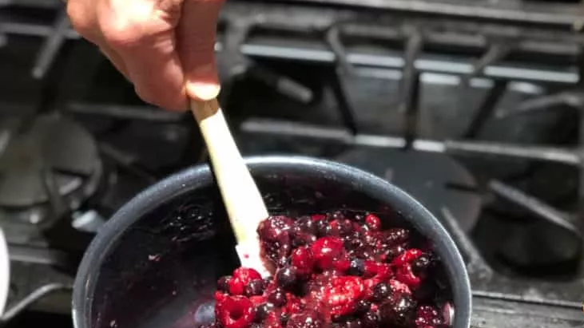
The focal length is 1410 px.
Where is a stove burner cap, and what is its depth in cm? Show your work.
Pixel: (425, 179)
Opposite edges: (352, 148), (480, 205)
Apparent span = √((480 − 352)² + (205 − 148)²) = 140 px
Actual span ≈ 8.5 cm
Distance from the camera = focal length × actual span / apparent span = 1410 × 8.5 / 140 = 85.6 cm
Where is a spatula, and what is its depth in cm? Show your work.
Pixel: (233, 183)
Opposite edges: (207, 103), (264, 276)
Apparent span = √((264 − 207)² + (276 − 103)²) = 182 px
Actual span ≈ 9.0 cm
Distance from the camera = focal length × actual span / apparent span = 1410 × 9.0 / 182 = 69.7 cm
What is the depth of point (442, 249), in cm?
66.6
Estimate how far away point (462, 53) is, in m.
0.961
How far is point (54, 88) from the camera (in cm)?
91.5
